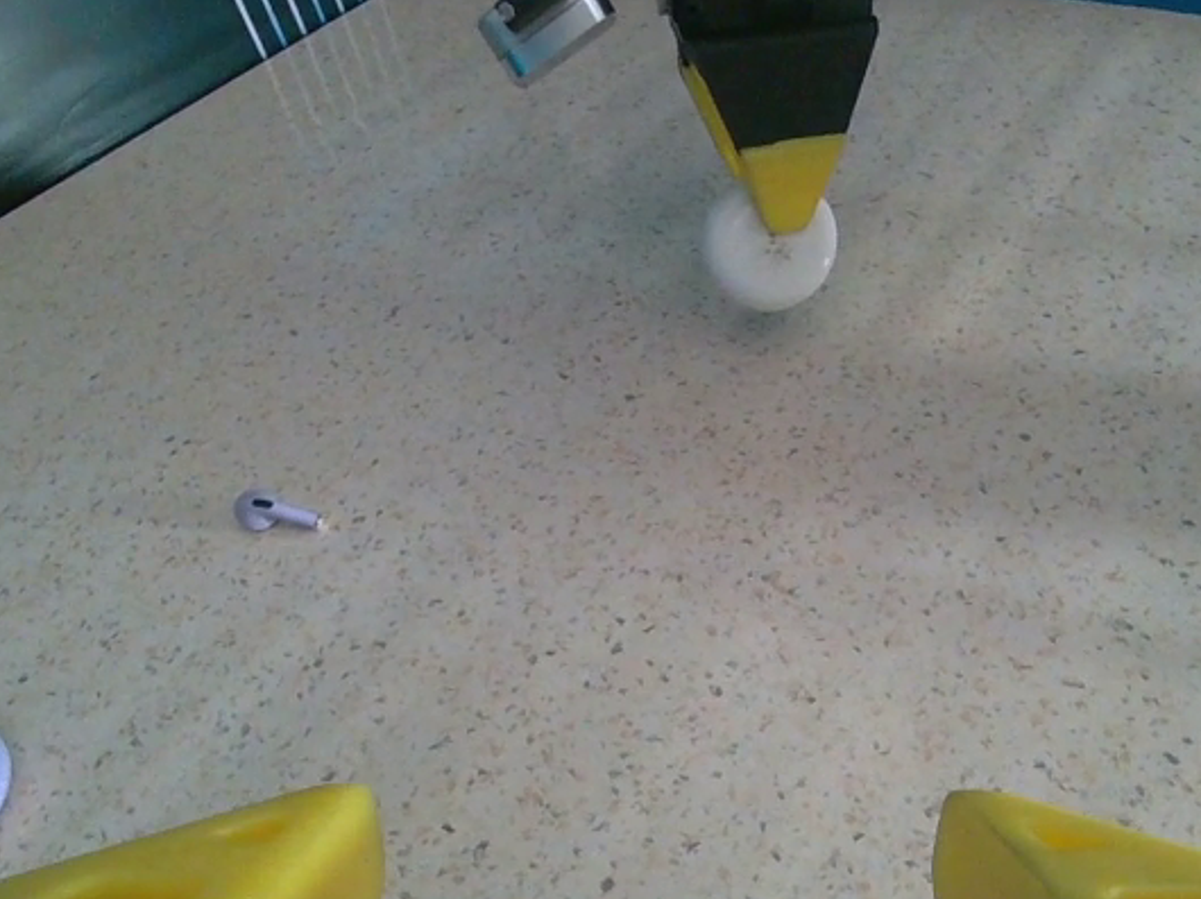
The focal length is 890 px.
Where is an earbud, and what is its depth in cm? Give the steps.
Position in the image: (263, 510)
Opposite edges: (234, 510), (311, 510)
Apparent size = 311 - 234 = 77 px
Physical size ≈ 2.9 cm
Depth = focal length * physical size / apparent size = 890 * 2.9 / 77 = 33.5 cm
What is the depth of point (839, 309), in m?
0.362
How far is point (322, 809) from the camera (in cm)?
8.2
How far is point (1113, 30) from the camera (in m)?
0.476
